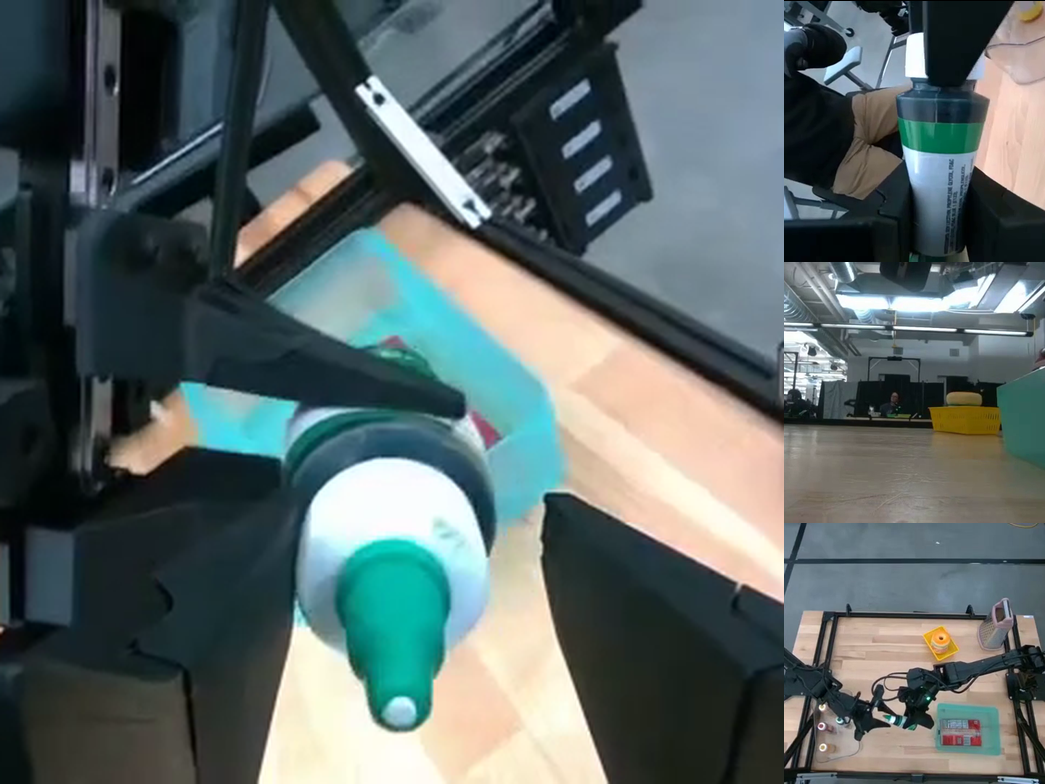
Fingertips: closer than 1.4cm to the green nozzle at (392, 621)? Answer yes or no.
No

